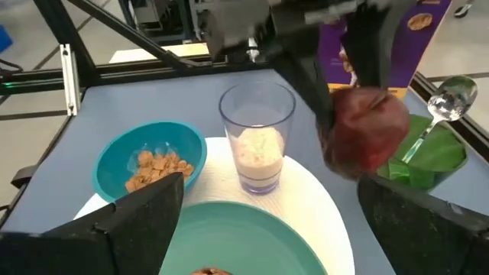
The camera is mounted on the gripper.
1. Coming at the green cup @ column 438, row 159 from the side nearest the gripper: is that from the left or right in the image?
left
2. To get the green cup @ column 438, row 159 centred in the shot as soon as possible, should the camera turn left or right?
right
